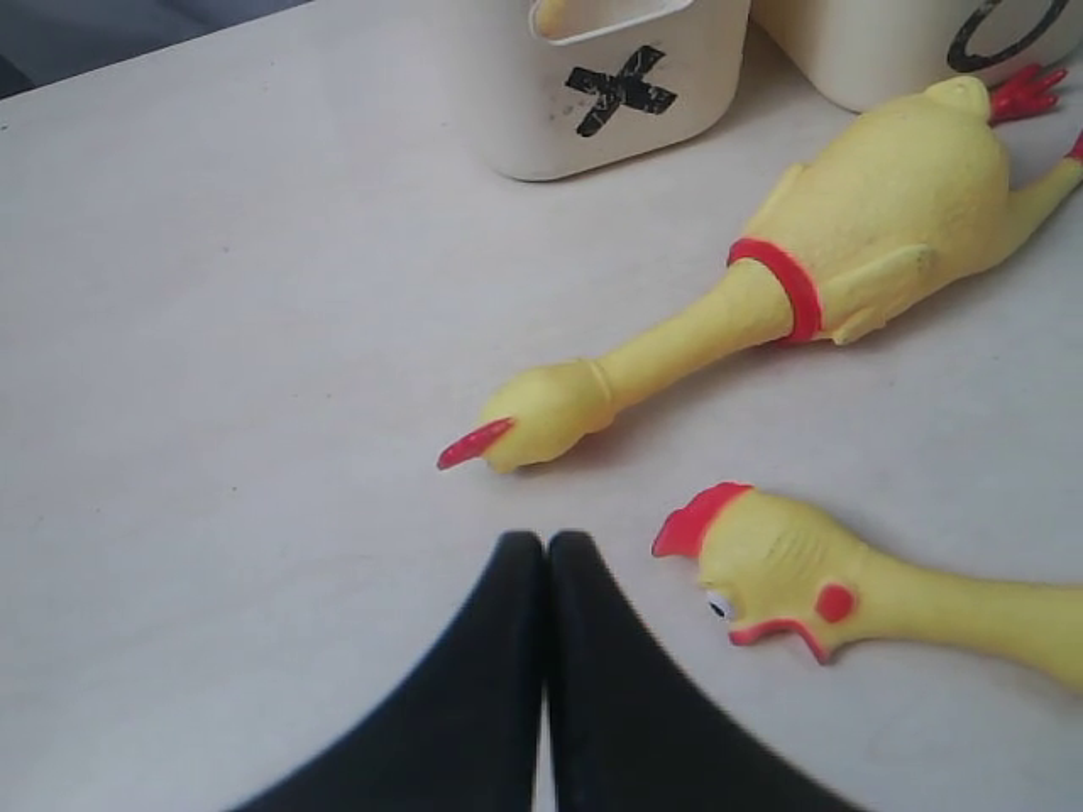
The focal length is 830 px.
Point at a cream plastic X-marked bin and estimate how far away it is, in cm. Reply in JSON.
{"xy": [584, 85], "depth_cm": 40.6}
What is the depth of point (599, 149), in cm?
44.6
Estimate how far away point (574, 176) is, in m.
0.47
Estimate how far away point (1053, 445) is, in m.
0.35
